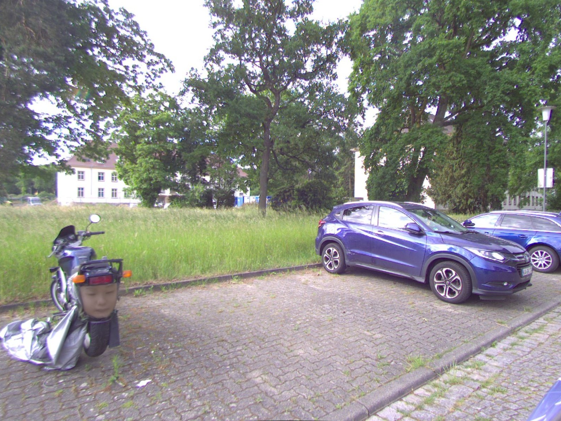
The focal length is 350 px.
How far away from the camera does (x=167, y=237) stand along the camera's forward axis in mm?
7356

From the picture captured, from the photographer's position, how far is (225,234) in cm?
867

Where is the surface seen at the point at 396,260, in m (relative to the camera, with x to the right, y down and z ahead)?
(2.15, 0.89, 6.39)

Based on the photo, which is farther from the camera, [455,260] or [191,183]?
[191,183]

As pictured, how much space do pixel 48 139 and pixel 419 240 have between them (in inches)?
1083

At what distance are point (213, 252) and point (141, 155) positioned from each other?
148 feet

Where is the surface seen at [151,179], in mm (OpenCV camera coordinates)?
(-17714, -4040, 48388)

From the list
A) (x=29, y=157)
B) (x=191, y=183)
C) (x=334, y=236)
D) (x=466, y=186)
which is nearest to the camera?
(x=334, y=236)

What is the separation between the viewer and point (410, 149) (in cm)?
2492

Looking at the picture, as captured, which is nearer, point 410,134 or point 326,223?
point 326,223

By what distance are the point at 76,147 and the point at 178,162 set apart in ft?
74.0

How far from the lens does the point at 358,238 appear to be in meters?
7.07

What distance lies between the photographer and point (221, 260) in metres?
7.34

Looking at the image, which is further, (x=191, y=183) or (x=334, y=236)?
(x=191, y=183)

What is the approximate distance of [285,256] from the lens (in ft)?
27.4

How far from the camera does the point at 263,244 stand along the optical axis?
8.27 meters

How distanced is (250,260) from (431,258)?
365 cm

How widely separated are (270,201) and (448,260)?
30385 mm

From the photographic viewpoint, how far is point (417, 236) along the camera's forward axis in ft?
19.9

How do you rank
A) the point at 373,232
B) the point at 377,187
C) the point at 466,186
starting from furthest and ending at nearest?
the point at 466,186 > the point at 377,187 > the point at 373,232

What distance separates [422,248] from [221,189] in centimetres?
4170

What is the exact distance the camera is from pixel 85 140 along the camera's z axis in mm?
24929

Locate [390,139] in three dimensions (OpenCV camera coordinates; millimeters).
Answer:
(10434, -6512, 32722)
